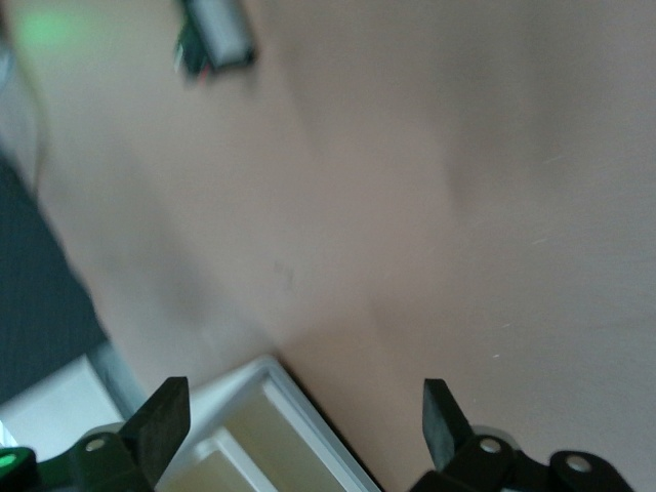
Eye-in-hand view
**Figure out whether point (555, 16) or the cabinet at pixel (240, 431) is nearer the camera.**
point (555, 16)

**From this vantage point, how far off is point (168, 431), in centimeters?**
13.2

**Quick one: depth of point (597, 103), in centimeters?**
16.4

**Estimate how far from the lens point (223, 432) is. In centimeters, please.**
33.9

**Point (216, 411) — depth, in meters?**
0.339

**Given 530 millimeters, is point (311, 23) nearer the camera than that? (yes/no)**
yes

